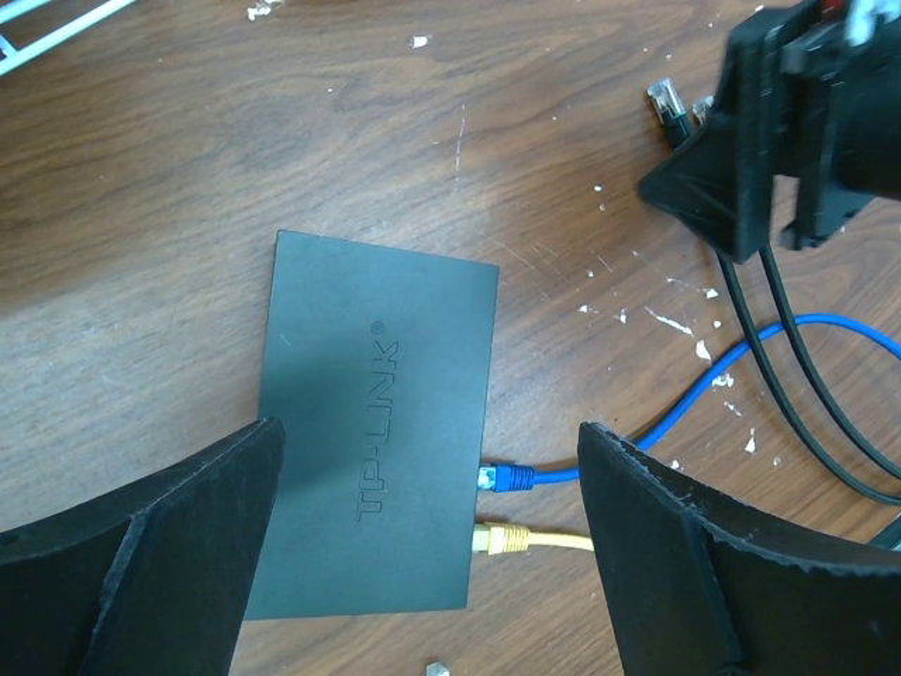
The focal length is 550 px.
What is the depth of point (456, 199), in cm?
27.6
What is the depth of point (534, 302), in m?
0.289
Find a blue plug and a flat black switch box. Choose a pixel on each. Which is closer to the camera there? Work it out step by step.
Blue plug: pixel (506, 476), depth ≈ 26.5 cm
Flat black switch box: pixel (369, 423), depth ≈ 23.4 cm
Compare the depths: 23.4 < 26.5
Closer to the camera: flat black switch box
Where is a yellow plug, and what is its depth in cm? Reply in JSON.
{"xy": [504, 537], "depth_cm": 26.4}
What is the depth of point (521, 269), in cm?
28.7
